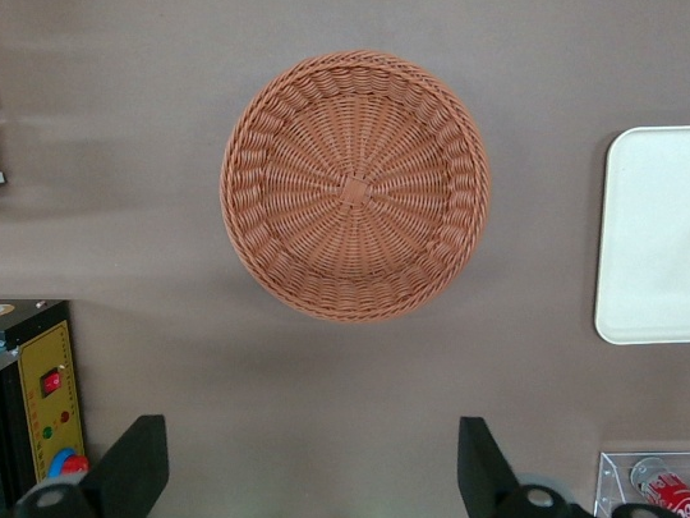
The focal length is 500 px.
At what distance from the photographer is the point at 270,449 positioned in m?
0.668

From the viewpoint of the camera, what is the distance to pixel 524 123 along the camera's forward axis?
0.573 meters

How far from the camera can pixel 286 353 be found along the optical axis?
2.096 ft

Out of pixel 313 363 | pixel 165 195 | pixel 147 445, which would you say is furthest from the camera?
pixel 313 363

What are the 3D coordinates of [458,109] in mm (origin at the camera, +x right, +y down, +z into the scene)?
(118, -156, 515)

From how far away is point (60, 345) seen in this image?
61.3cm

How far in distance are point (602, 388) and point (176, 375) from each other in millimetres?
558

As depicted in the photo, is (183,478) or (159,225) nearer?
(159,225)

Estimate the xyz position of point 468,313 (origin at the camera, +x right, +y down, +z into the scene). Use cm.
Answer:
(15.6, 6.9, 62.2)

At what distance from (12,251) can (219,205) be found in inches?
10.62

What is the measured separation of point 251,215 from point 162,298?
0.549 ft

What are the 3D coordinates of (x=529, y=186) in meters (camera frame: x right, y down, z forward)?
(0.221, -0.087, 0.588)

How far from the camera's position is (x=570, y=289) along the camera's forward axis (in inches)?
24.10

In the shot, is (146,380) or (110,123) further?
(146,380)

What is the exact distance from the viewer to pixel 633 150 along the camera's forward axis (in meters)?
0.573

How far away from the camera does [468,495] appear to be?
13.3 cm

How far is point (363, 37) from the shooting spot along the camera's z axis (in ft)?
1.835

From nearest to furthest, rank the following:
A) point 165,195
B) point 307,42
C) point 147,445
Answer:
point 147,445 → point 307,42 → point 165,195

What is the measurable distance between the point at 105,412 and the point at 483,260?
0.535m

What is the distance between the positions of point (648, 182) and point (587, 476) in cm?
39.8

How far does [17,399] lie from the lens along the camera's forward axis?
0.543 m

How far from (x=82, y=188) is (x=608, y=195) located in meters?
0.632

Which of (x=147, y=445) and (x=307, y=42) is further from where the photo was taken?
(x=307, y=42)
